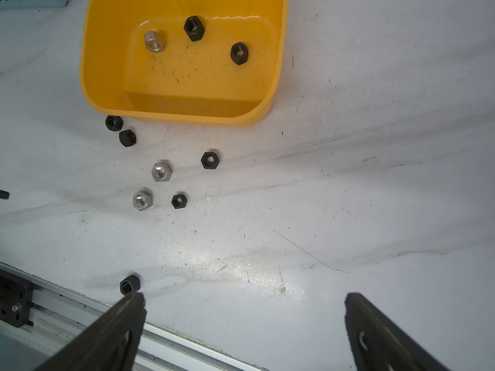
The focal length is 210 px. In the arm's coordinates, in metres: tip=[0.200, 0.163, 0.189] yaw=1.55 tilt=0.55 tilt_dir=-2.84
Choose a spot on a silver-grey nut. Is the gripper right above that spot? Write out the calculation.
Silver-grey nut: at (153, 40)
Where the gripper would land: (272, 236)
Error right in the image ≈ -0.159 m
Error up in the image ≈ 0.247 m
Image right, in the arm's axes = (cos(yaw), sin(yaw)) = (cos(1.55), sin(1.55)) = (0.021, 1.000)
Image up, in the arm's axes = (-sin(yaw), cos(yaw)) = (-1.000, 0.021)
Move = error right · image right + error up · image up = -0.159 · (0.021, 1.000) + 0.247 · (-1.000, 0.021) = (-0.250, -0.154) m
Goal = tip + move = (0.200, 0.163) + (-0.250, -0.154) = (-0.050, 0.009) m
Length of the move = √((-0.250)² + (-0.154)²) = 0.294 m
Lined up (within 0.02 m)? 0.294 ≥ 0.02, so no
